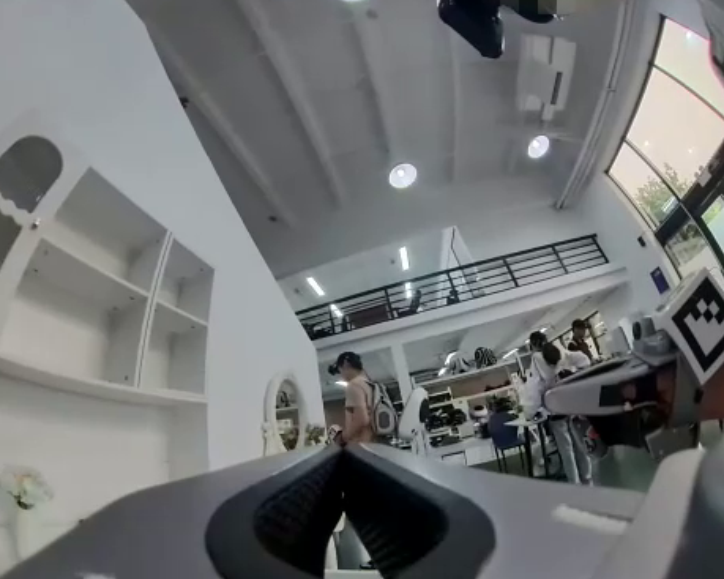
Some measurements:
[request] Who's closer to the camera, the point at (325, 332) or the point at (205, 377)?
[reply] The point at (205, 377).
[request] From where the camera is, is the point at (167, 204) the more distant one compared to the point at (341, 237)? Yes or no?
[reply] No.
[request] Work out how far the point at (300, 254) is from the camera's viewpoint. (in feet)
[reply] 19.7ft.
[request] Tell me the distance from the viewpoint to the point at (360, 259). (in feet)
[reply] 20.4ft.
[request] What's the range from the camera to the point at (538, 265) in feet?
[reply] 15.4ft.
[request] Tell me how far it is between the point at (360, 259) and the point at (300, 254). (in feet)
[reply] 5.1ft.
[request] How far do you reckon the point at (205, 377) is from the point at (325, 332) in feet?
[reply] 14.8ft.
